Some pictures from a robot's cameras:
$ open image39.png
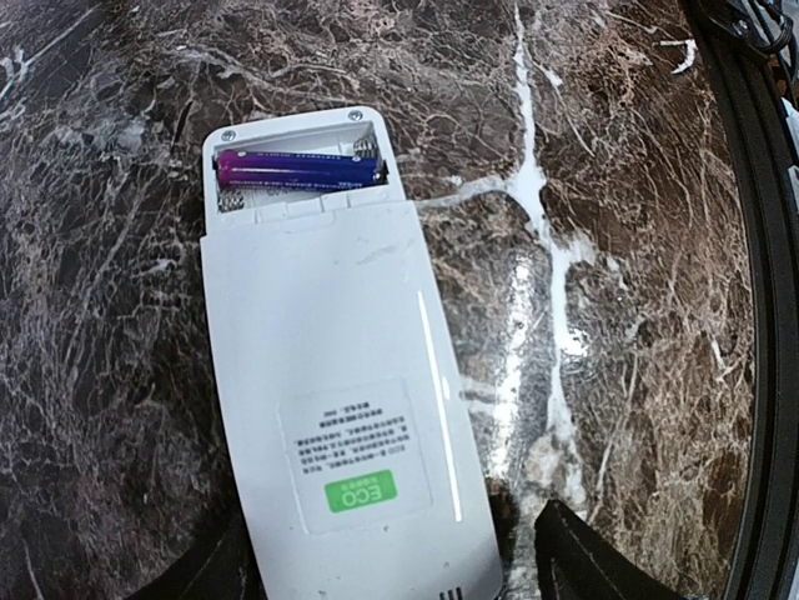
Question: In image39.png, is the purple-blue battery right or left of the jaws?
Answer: left

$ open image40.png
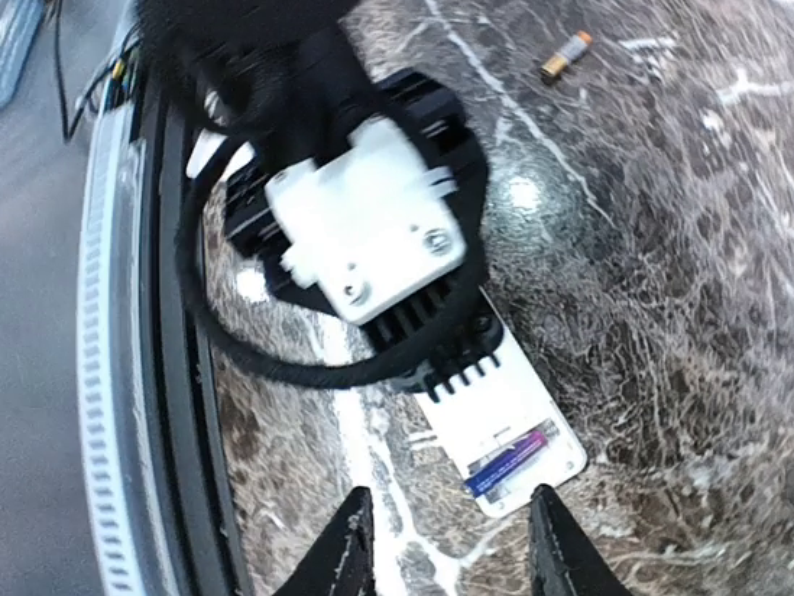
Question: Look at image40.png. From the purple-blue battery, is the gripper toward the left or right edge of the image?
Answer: left

